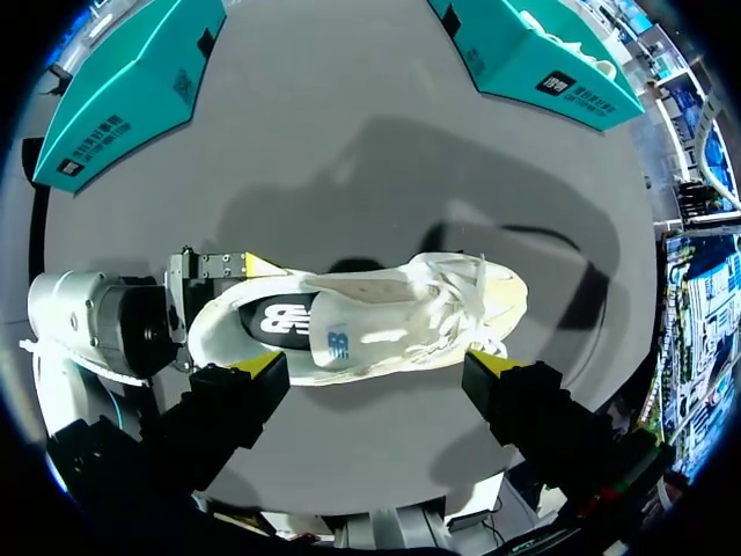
What would a ruler say the white tongue is, lengthwise (inches)? Format: JSON
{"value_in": 2.5}
the depth at the white tongue (inches)? Format: JSON
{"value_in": 6.0}
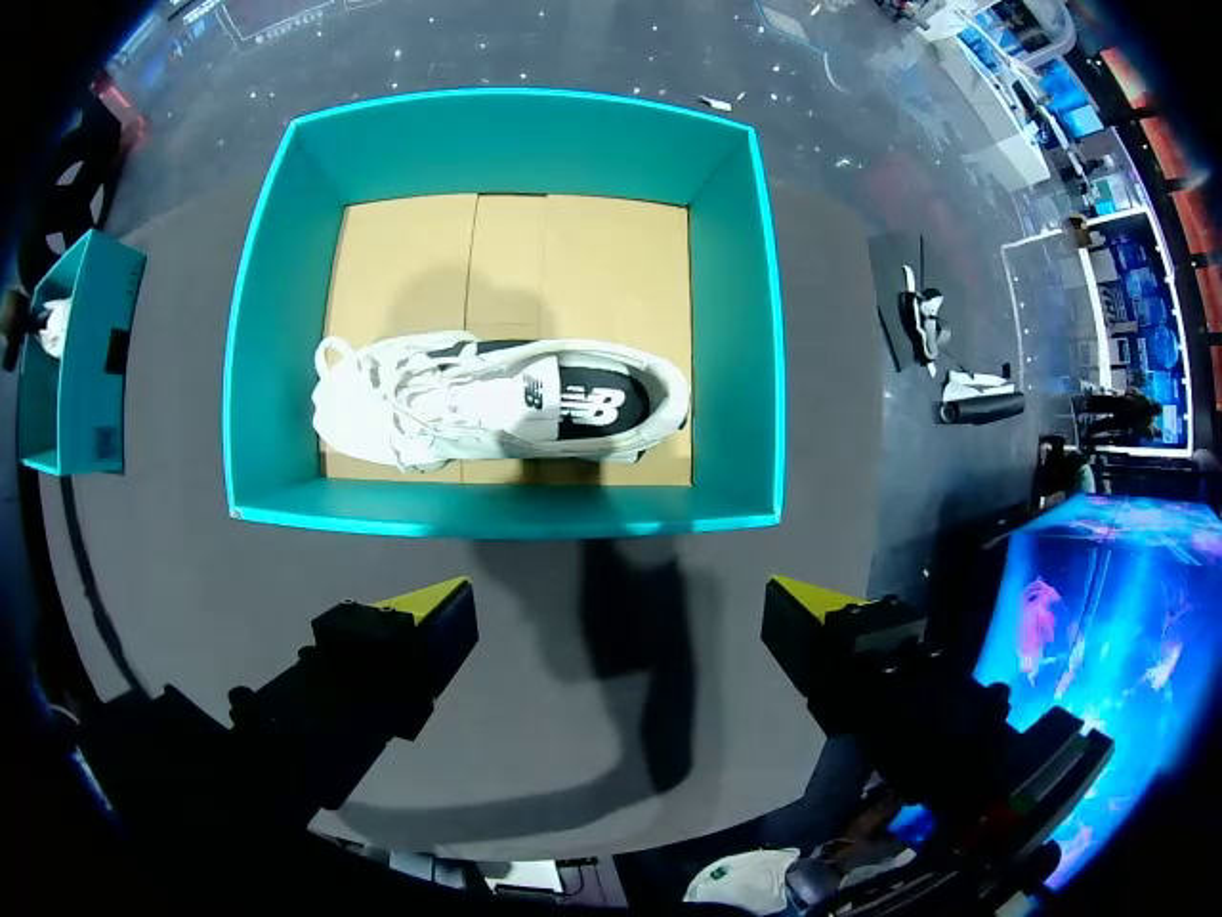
the depth at the shoe at <417, 402> (inches)? Format: JSON
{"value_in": 9.7}
